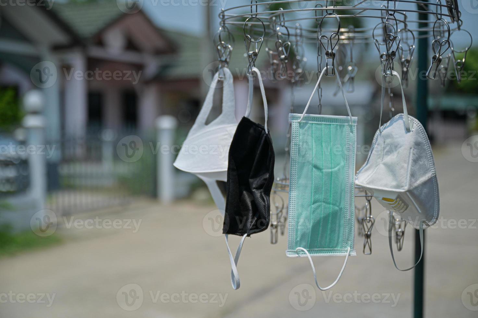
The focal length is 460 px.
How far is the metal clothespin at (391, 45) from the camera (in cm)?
181.6
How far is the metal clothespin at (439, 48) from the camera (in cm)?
194.6
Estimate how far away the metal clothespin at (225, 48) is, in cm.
220.3
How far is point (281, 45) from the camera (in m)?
2.426
